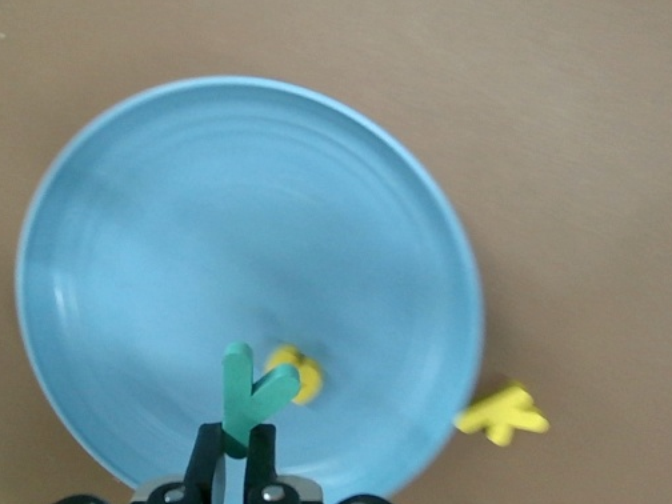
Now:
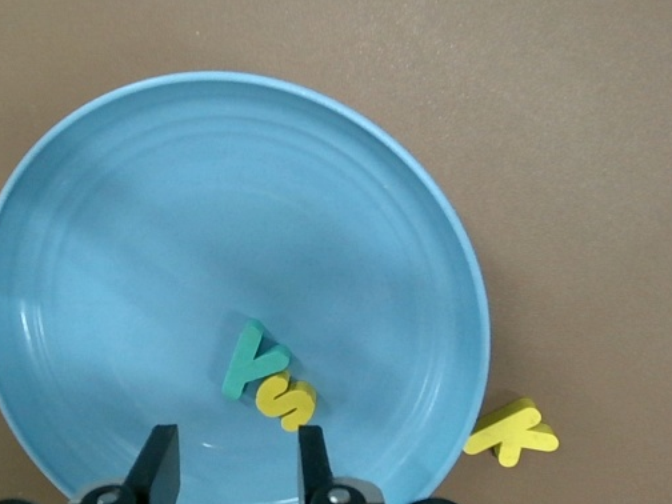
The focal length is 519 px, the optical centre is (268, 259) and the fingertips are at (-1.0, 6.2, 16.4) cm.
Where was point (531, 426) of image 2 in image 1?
[523, 408]
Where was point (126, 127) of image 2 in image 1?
[157, 124]
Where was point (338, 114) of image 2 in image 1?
[346, 116]
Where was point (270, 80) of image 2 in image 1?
[285, 85]
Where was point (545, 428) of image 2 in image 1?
[536, 411]
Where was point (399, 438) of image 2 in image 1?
[398, 415]
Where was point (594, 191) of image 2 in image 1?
[582, 190]
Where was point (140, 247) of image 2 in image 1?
[166, 234]
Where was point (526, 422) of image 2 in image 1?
[518, 404]
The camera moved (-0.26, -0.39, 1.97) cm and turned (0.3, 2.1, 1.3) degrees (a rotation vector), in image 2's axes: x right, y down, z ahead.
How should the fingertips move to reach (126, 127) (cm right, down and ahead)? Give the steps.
Same point in image 1: (157, 124)
Lens distortion: small
With the camera's turn undone = (157, 124) rotated by (-0.3, -2.1, -1.3) degrees = (134, 129)
Shift in x = 134 - 126 = 8 px, too small to triangulate
Depth by eye: about 19.3 cm
Right of the camera = (x - centre x) * depth / focal length = (126 - 268) * 19.3 / 519 = -5.3 cm
Down from the camera = (y - centre y) * depth / focal length = (127 - 259) * 19.3 / 519 = -4.9 cm
Offset = (right, down, depth) - fingertips = (-5.3, -4.9, 19.3) - (-1.0, 6.2, 16.4) = (-4.3, -11.1, 2.9) cm
Would closing now pinch that exact spot? no
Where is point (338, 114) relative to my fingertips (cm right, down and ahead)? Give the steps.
Same point in image 1: (346, 116)
Lens distortion: small, but the point shifts too little to triangulate reliably
Depth by eye: about 16.8 cm
Right of the camera = (x - centre x) * depth / focal length = (338 - 268) * 16.8 / 519 = 2.3 cm
Down from the camera = (y - centre y) * depth / focal length = (114 - 259) * 16.8 / 519 = -4.7 cm
Offset = (right, down, depth) - fingertips = (2.3, -4.7, 16.8) - (-1.0, 6.2, 16.4) = (3.3, -10.9, 0.4) cm
Would closing now pinch that exact spot? no
